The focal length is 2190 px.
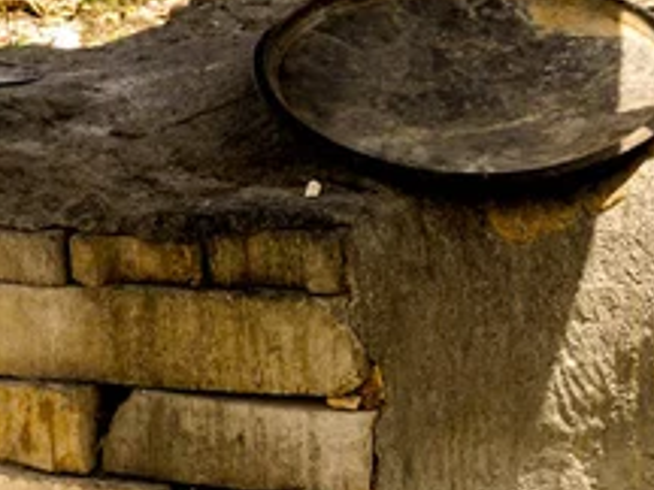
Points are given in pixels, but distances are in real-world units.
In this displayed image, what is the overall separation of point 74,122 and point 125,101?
18cm

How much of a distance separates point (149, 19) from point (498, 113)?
3.76 m

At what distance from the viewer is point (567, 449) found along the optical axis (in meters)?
4.68

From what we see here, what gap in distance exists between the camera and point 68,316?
440 centimetres

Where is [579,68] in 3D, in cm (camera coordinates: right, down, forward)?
(57, -40, 495)

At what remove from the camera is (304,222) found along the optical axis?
4271mm

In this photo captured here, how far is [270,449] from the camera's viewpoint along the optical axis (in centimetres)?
432

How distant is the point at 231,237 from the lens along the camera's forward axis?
429 centimetres

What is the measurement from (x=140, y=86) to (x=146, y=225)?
2.75 feet

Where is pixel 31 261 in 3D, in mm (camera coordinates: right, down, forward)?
(-584, 34, 4402)

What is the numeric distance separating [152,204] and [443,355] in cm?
67

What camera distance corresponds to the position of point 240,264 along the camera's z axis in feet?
14.1

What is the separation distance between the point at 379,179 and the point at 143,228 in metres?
0.50

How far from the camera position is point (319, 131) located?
4555mm

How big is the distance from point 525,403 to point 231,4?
164 cm

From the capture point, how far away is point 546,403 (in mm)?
4644

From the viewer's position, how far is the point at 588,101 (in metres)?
4.81

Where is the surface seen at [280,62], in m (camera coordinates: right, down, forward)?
(-0.10, -0.41, 4.92)
